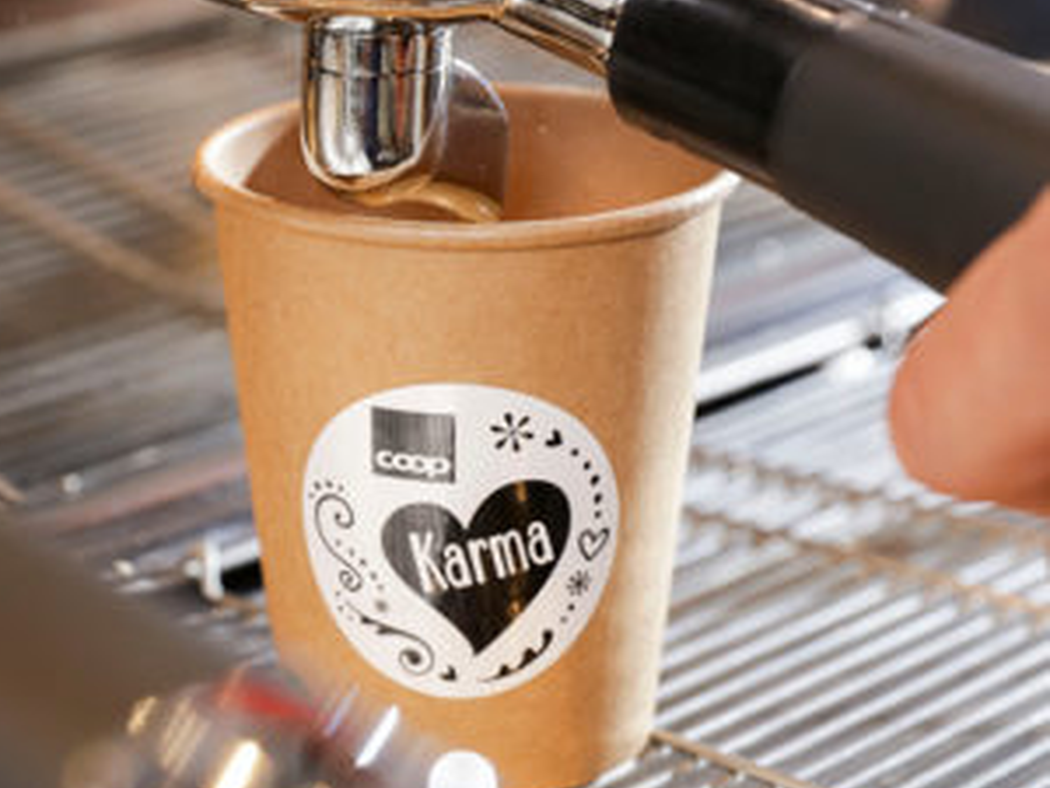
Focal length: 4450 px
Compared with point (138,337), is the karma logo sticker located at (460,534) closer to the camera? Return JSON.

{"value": true}

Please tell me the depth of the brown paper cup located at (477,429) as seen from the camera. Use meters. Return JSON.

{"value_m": 0.653}

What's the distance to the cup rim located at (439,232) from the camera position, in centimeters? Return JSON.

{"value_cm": 64.7}

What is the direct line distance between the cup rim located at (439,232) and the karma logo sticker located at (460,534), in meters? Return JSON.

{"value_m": 0.045}

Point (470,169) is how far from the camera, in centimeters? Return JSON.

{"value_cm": 68.6}

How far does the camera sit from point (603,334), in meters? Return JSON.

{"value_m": 0.656}

